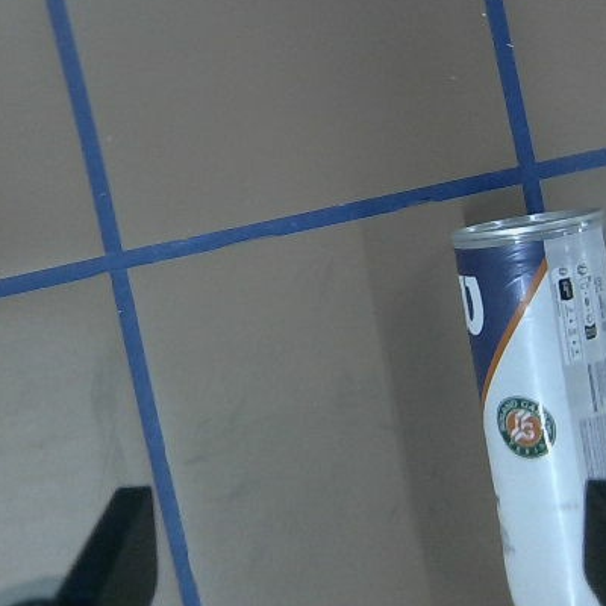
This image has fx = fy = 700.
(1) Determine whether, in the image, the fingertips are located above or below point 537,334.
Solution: Below
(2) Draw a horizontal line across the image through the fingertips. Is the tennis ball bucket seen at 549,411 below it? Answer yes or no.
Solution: No
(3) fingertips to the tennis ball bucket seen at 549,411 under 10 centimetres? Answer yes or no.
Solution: No
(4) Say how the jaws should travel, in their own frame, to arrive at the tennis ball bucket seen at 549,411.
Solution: 9.8 centimetres right, 3.8 centimetres down and 16.9 centimetres forward
